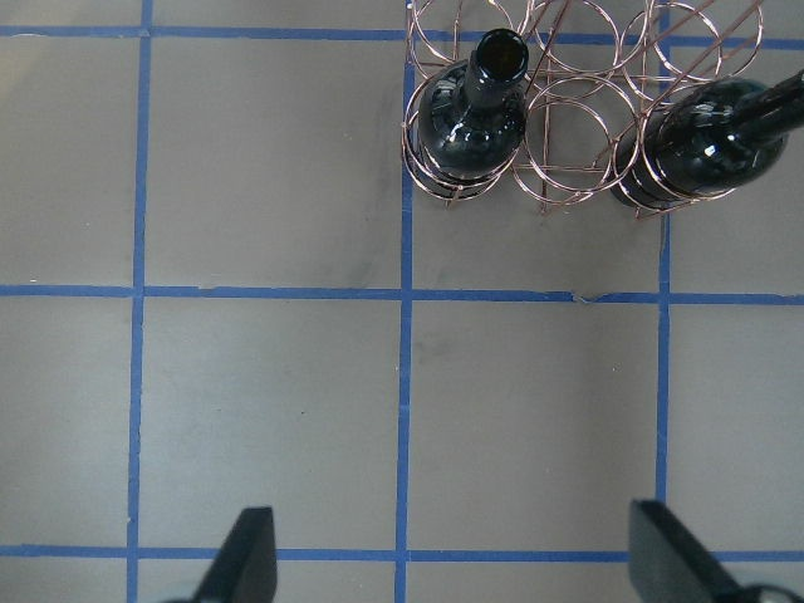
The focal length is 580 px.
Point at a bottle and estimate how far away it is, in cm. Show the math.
Pixel: (719, 138)
Endpoints: (696, 91), (725, 191)
Size in the image = √((725 - 696)² + (191 - 91)²) = 104 px
Actual size ≈ 6.8 cm
Distance from the camera = focal length · actual size / size in the image = 580 · 6.8 / 104 = 37.9 cm
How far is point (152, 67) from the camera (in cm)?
53.0
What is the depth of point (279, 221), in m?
0.53
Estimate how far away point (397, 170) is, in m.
0.53
